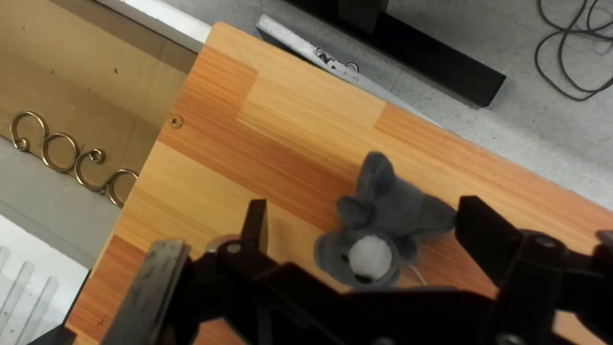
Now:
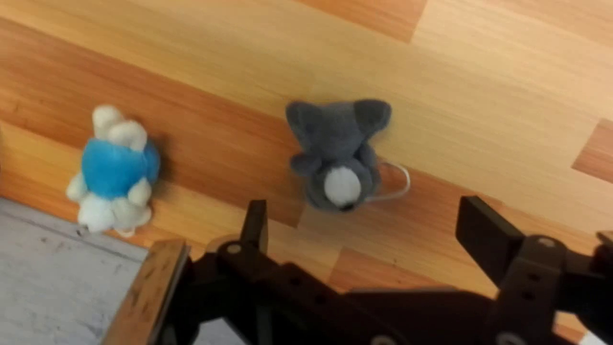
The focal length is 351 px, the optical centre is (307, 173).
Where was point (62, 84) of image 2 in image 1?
hidden
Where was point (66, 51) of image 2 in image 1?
hidden
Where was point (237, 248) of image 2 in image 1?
on the gripper
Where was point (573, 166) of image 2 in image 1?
out of view
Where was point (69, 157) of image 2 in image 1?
out of view
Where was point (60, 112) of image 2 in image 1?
hidden
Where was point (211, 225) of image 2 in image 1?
out of view
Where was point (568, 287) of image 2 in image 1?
on the gripper
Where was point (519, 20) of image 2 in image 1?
out of view
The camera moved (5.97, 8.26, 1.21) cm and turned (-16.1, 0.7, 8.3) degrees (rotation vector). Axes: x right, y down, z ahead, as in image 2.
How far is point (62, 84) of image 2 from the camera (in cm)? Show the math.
Same point in image 1: hidden, so can't triangulate
Estimated depth ≈ 21.1 cm
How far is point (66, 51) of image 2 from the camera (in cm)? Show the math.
Same point in image 1: hidden, so can't triangulate
Estimated depth ≈ 20.6 cm
